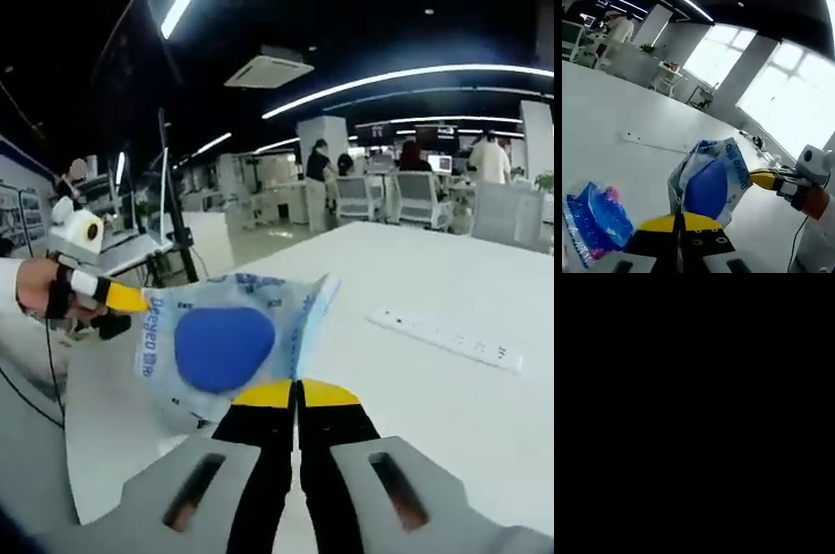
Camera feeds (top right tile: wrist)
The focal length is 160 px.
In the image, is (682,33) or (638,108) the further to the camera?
(682,33)

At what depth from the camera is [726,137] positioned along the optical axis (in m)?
1.145

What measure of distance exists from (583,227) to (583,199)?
4.6cm

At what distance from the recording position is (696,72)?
13.310 ft

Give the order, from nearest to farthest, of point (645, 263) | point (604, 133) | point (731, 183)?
1. point (645, 263)
2. point (731, 183)
3. point (604, 133)

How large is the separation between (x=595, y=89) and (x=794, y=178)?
71.9 centimetres

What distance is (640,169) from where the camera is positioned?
1.176 feet

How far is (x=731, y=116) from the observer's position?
300.3 centimetres

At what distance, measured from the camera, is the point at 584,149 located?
0.945ft

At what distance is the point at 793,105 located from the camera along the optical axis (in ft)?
7.403

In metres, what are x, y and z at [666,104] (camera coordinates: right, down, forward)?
(-0.184, -0.192, 0.925)

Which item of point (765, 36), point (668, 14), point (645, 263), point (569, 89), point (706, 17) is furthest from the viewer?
point (668, 14)

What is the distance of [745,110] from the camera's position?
2880 mm

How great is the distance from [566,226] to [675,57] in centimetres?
549.3

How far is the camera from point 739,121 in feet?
9.366

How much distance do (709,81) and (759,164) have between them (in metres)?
2.968

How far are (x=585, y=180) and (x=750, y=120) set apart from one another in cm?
274.2

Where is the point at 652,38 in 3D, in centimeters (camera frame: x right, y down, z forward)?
(-151.7, -351.3, 474.3)

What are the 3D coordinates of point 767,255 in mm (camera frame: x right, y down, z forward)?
(223, 351, 348)

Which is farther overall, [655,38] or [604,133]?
[655,38]

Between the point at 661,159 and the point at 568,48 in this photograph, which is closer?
the point at 661,159

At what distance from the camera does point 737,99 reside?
2974 millimetres

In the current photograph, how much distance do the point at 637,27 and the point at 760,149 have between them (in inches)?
219.91
